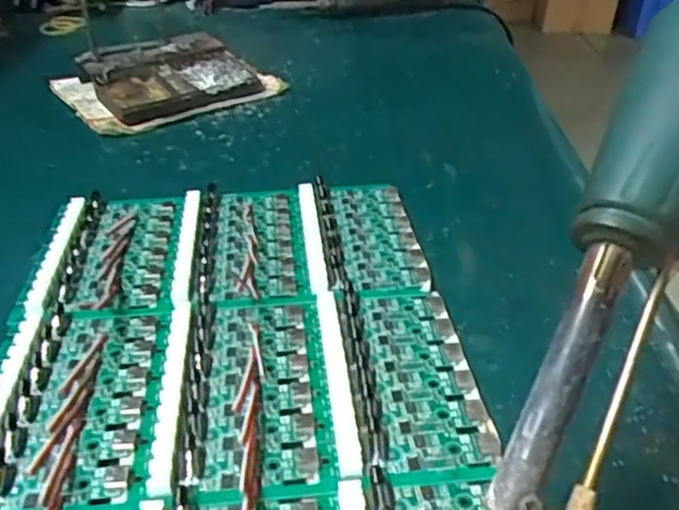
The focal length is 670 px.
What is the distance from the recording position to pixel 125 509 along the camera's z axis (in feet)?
0.707

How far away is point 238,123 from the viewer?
1.566 feet

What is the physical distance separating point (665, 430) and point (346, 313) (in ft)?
0.431

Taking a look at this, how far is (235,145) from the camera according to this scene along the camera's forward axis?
1.453 ft

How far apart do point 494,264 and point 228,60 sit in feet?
1.028

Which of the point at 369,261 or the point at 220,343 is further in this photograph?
the point at 369,261

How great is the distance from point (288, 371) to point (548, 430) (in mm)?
117

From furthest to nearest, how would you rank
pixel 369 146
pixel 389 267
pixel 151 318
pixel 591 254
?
1. pixel 369 146
2. pixel 389 267
3. pixel 151 318
4. pixel 591 254

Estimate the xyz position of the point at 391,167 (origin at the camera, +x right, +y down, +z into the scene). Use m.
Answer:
(0.032, -0.054, 0.414)

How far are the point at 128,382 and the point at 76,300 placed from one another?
6.4cm

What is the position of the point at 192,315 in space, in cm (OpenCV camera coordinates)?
(-6.4, 2.6, 29.1)

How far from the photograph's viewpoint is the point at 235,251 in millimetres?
338

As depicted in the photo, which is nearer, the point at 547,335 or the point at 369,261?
the point at 547,335

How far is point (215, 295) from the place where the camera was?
306mm

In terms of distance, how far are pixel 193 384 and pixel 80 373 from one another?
0.048 metres

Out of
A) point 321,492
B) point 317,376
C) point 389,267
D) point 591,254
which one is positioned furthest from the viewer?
point 389,267

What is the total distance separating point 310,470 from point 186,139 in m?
0.287

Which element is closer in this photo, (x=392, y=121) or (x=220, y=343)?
(x=220, y=343)

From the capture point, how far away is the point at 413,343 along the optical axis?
0.926ft

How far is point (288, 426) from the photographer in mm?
243

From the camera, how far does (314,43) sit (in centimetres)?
62.6

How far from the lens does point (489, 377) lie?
0.881 feet

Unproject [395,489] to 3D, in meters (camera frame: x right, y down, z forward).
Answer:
(0.019, 0.078, 0.222)
